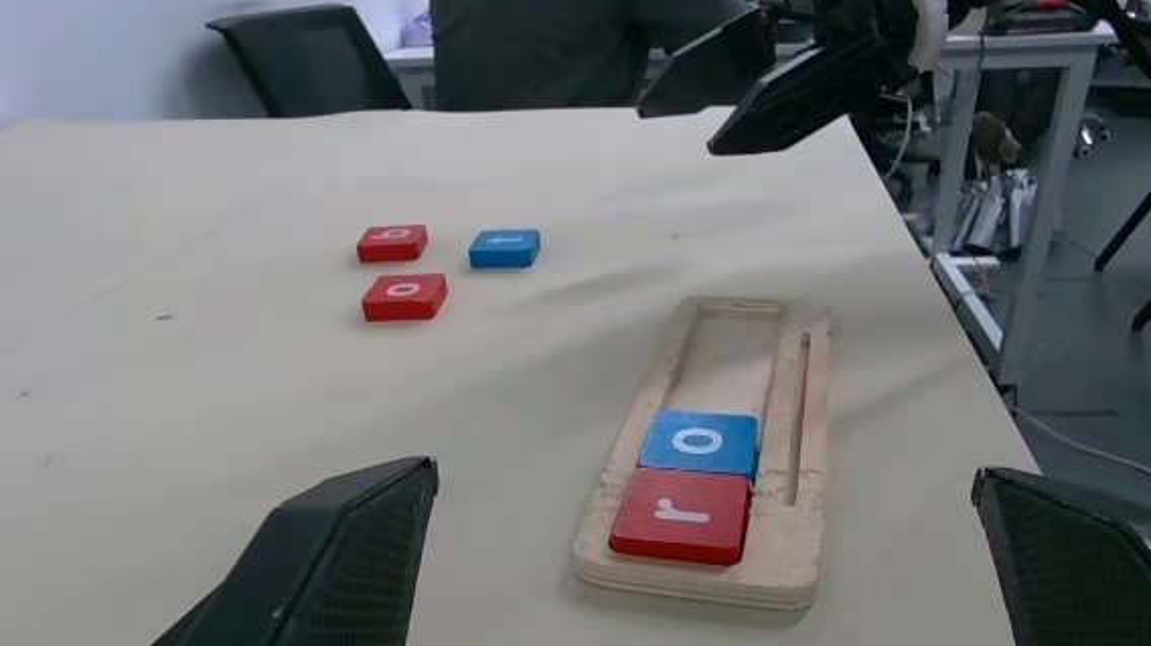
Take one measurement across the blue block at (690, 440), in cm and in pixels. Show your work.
Real size ≈ 3.0 cm
Edges: (649, 436), (756, 448)
Size in pixels = √((756 − 649)² + (448 − 436)²) = 108 px
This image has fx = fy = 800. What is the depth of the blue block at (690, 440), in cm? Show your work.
Depth = focal length × real size ÷ size in pixels = 800 × 3.0 ÷ 108 = 22.2 cm
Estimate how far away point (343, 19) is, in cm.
109.2
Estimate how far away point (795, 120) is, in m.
0.307
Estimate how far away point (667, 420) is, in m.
0.228
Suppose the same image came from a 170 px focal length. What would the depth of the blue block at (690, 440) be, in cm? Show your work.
Depth = focal length × real size ÷ size in pixels = 170 × 3.0 ÷ 108 = 4.7 cm
